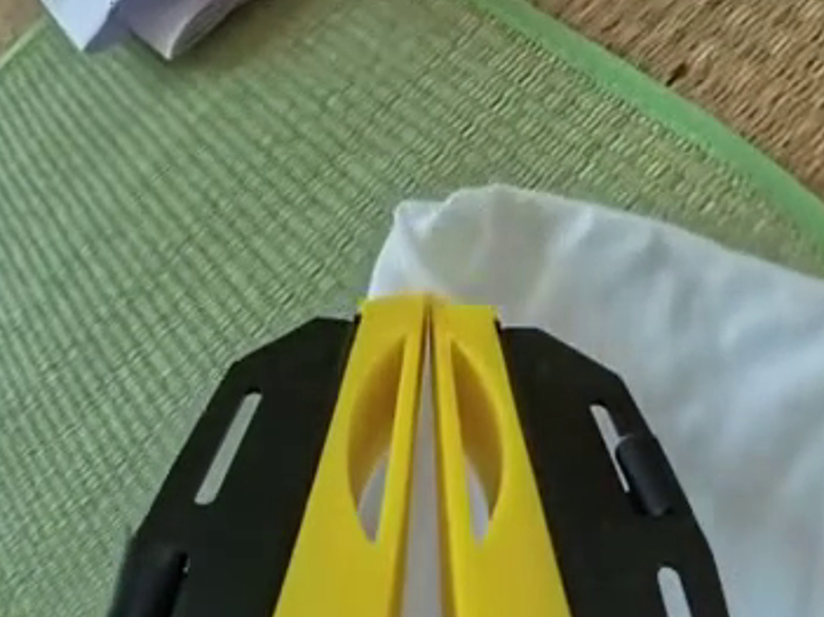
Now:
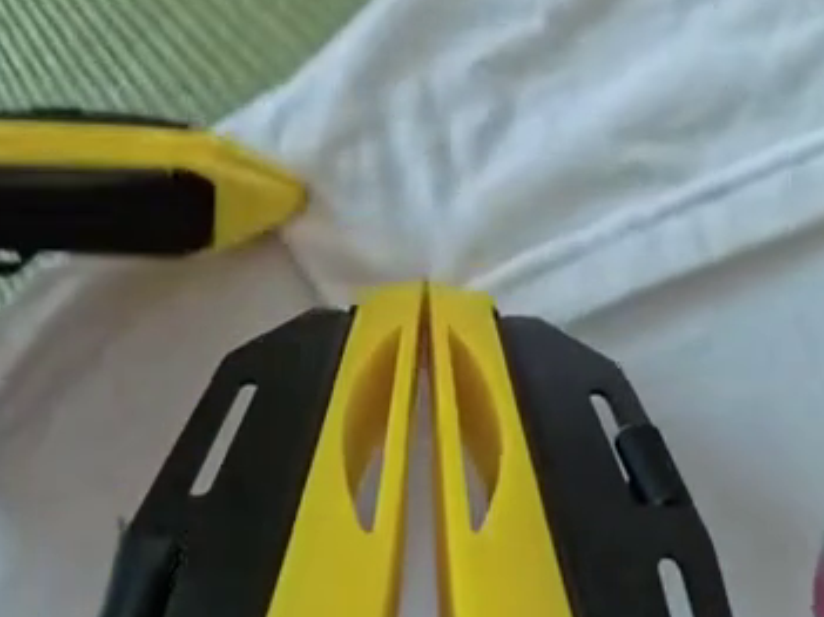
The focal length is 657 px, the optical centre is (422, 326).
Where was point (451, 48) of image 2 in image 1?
out of view
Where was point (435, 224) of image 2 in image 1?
out of view
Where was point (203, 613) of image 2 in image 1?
on the gripper
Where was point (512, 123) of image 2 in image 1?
out of view
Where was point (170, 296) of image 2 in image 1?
out of view
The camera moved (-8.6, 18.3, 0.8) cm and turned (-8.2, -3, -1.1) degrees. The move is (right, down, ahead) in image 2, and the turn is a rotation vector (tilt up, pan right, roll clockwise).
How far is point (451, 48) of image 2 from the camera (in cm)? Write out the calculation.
Match in image 1: out of view, so can't triangulate
Depth ≈ 19.5 cm
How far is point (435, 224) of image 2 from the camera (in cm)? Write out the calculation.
Match in image 1: out of view, so can't triangulate
Depth ≈ 18.7 cm
